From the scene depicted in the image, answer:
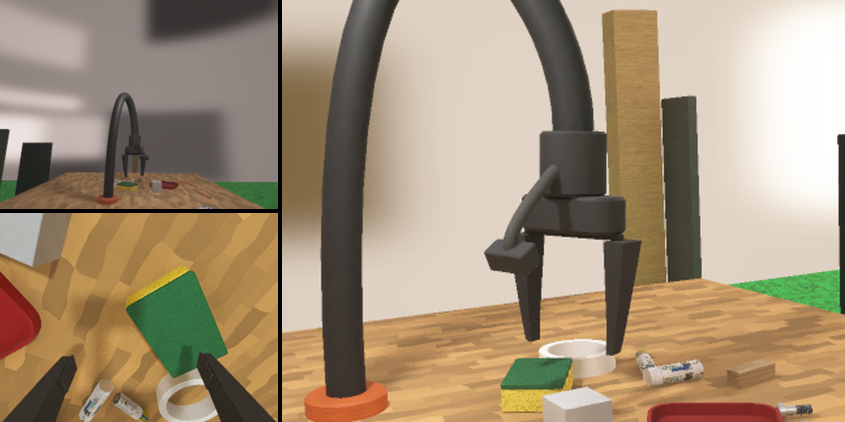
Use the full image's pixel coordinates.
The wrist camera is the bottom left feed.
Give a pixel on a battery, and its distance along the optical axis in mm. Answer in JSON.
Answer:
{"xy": [96, 400], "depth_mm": 213}

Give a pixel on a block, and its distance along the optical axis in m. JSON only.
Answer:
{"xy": [16, 234], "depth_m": 0.099}

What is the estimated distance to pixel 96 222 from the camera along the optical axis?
140 millimetres

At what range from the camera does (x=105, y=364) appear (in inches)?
8.37

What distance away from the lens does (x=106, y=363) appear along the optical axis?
212 mm

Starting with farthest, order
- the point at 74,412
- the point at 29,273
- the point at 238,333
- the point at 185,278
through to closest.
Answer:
the point at 74,412, the point at 238,333, the point at 29,273, the point at 185,278

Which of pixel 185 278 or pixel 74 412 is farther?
pixel 74 412

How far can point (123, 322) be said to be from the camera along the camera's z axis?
0.610ft

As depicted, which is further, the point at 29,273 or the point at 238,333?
the point at 238,333

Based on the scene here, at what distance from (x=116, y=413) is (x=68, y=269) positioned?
0.230 m

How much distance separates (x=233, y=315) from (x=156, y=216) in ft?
0.451

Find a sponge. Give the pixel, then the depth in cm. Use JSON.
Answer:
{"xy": [177, 321], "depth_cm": 15.2}

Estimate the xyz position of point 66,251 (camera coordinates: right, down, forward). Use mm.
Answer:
(-68, -62, 149)

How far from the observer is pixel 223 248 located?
155mm

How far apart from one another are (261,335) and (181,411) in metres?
0.159

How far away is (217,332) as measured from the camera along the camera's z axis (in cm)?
16.0

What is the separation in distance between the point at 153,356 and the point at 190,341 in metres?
0.063

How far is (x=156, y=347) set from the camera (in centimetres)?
16.4

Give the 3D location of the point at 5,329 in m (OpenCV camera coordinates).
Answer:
(-0.149, 0.013, 0.179)

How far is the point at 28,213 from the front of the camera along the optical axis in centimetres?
9.5
